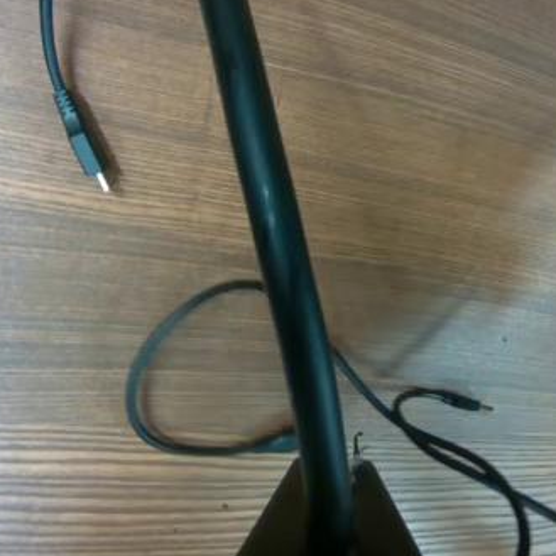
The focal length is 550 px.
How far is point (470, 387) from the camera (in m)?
0.416
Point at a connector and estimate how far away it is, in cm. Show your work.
Position in the image: (87, 149)
Opposite edges: (59, 90), (106, 191)
Apparent span = √((106 − 59)² + (191 − 90)²) = 111 px
Actual span ≈ 5.4 cm
Depth = focal length × actual span / apparent span = 550 × 5.4 / 111 = 26.8 cm
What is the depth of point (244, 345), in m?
0.340
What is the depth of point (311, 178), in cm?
33.7
